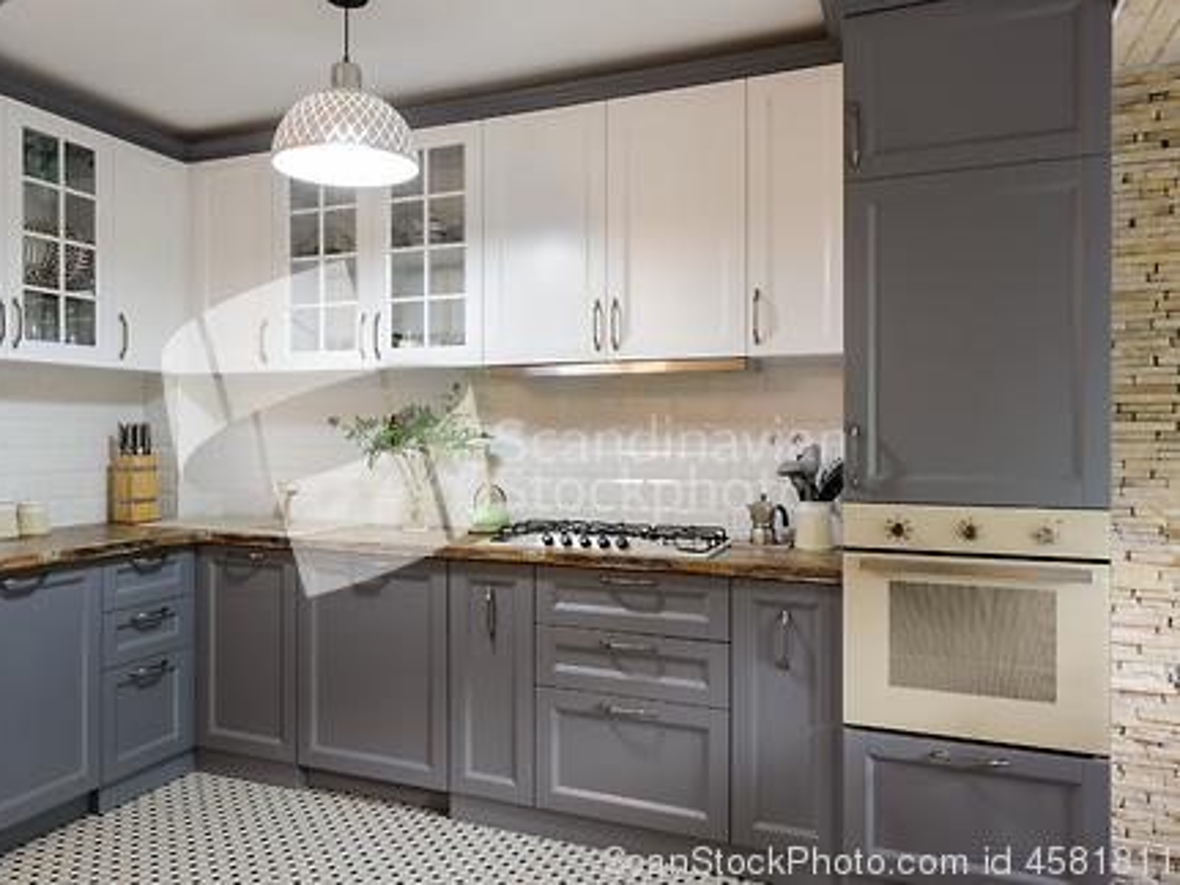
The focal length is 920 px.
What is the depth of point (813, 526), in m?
2.922
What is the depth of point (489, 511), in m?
3.422
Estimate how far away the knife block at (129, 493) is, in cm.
379.9
